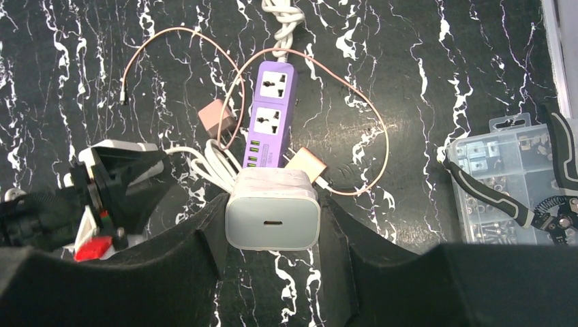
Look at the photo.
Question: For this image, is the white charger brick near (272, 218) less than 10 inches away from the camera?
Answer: yep

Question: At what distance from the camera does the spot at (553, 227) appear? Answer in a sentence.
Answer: The spot at (553, 227) lies at roughly 12.4 inches from the camera.

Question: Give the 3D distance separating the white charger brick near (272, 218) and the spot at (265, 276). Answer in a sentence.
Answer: The segment joining the white charger brick near (272, 218) and the spot at (265, 276) has a length of 13.2 inches.

